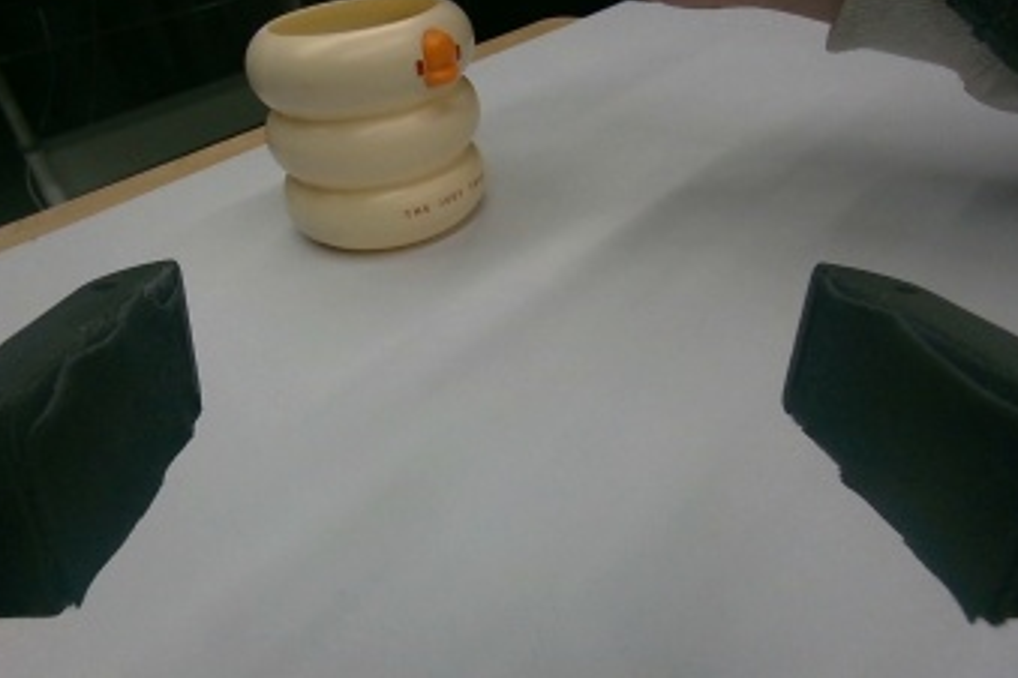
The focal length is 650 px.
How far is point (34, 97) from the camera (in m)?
1.518
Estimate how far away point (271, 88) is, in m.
0.273
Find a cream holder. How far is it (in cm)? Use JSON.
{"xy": [358, 61], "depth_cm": 25.6}
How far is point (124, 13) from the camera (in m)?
1.611
